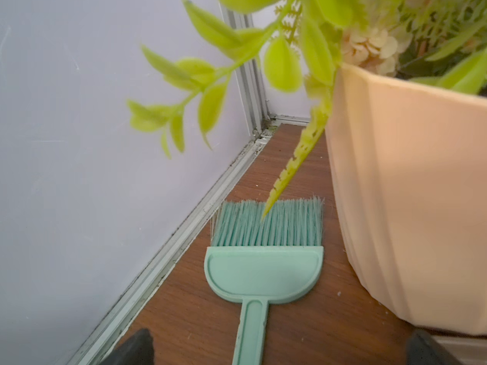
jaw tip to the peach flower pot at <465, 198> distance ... 8.6cm
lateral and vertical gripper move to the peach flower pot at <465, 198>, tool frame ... right by 7.5cm, up by 3.6cm
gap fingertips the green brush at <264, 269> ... 16.2cm
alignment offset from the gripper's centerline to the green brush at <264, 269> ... left by 1.2cm, down by 10.2cm
